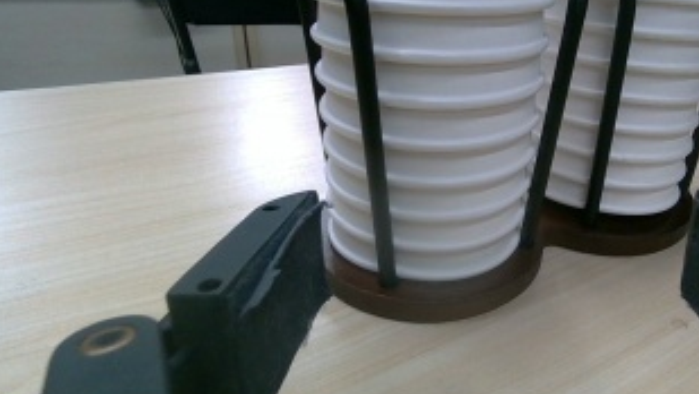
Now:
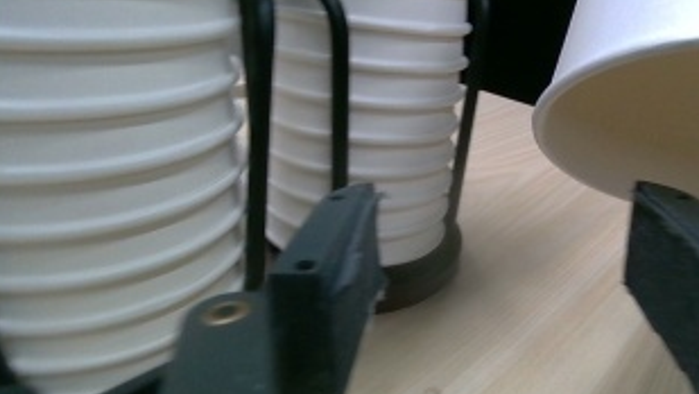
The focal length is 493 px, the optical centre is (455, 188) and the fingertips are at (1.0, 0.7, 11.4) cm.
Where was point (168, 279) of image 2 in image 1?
[485, 197]
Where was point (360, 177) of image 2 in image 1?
[622, 132]
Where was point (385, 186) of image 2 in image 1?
[642, 142]
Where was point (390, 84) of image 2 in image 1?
[660, 51]
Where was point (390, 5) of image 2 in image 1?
out of view
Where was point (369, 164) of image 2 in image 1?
[632, 121]
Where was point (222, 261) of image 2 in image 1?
[516, 192]
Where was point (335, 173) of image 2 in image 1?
[602, 128]
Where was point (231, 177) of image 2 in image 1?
[533, 123]
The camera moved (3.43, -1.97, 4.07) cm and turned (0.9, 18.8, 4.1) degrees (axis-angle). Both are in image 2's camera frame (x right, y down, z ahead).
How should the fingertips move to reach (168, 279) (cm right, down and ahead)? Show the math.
In image 1: (485, 197)
Lens distortion: small
With the camera's turn undone = (485, 197) rotated by (-0.9, -18.8, -4.1) degrees = (321, 209)
Disparity in x = 321 − 168 = 153 px
Pixels from centre = 321 − 455 = -134 px
Depth = (focal length × move right − pixels from centre × move ahead) / disparity = (493 × 3.43 − (-134) × 4.07) / 153 = (1690.99 − (-545.38)) / 153 = 2236.37 / 153 = 14.6 cm
Right of the camera = (x − centre x) × depth / focal length = (168 − 455) × 14.6 / 493 = -8.5 cm
Down from the camera = (y − centre y) × depth / focal length = (279 − 188) × 14.6 / 493 = 2.7 cm
Offset = (right, down, depth) − fingertips = (-8.5, 2.7, 14.6) − (1.0, 0.7, 11.4) = (-9.5, 2.0, 3.2) cm
Between the fingers? no
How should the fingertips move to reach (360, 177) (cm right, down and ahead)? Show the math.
In image 1: (622, 132)
Lens distortion: small
With the camera's turn undone = (622, 132) rotated by (-0.9, -18.8, -4.1) degrees = (450, 137)
Disparity in x = 450 − 360 = 90 px
Pixels from centre = 450 − 455 = -5 px
Depth = (focal length × move right − pixels from centre × move ahead) / disparity = (493 × 3.43 − (-5) × 4.07) / 90 = (1690.99 − (-20.35)) / 90 = 1711.34 / 90 = 19.0 cm
Right of the camera = (x − centre x) × depth / focal length = (360 − 455) × 19.0 / 493 = -3.7 cm
Down from the camera = (y − centre y) × depth / focal length = (177 − 188) × 19.0 / 493 = -0.4 cm
Offset = (right, down, depth) − fingertips = (-3.7, -0.4, 19.0) − (1.0, 0.7, 11.4) = (-4.7, -1.1, 7.6) cm
Between the fingers? no
